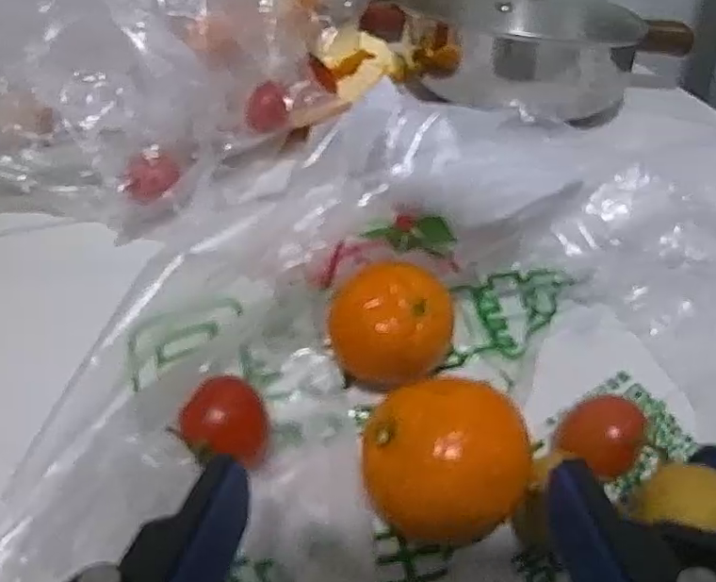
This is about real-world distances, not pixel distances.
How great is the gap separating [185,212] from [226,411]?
0.138 meters

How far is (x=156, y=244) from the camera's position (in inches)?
10.10

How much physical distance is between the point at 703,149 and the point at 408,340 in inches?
6.29

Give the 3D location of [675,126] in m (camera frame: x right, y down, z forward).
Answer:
(0.222, -0.120, 0.354)

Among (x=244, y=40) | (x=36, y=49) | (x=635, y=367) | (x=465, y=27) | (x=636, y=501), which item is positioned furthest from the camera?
(x=465, y=27)

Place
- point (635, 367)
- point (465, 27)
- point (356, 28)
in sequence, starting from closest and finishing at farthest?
point (635, 367)
point (465, 27)
point (356, 28)

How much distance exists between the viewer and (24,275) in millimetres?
245

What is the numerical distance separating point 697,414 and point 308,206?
15.1cm

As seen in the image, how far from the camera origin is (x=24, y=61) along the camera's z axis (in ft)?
0.749

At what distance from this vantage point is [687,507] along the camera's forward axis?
0.118m

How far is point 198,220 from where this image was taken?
264 mm

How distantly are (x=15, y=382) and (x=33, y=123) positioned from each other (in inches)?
5.55

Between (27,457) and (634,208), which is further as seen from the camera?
(634,208)

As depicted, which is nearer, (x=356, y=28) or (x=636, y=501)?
(x=636, y=501)

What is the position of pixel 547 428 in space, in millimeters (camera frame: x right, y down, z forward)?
(62, 45, 178)

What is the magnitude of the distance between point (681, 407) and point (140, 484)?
0.178 metres

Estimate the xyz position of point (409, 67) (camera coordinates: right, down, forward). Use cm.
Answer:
(3.3, -15.3, 37.3)

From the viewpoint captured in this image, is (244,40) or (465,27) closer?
(244,40)

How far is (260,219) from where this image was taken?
16.6cm

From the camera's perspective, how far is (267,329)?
18.2 centimetres

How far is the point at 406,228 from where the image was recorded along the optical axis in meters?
0.185

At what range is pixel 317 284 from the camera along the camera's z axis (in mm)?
188

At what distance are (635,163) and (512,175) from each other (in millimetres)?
54
